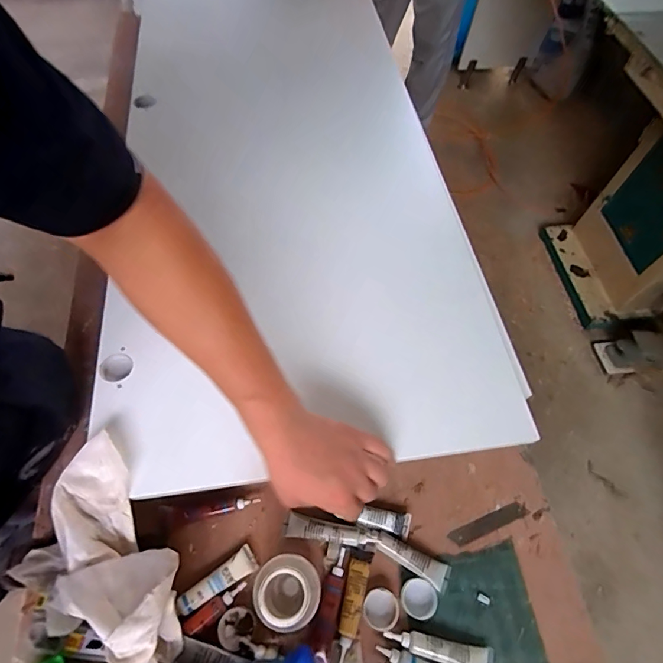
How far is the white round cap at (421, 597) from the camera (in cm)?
44.2
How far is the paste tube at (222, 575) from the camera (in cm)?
44.1
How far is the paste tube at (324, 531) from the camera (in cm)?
46.5
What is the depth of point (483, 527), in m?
0.48
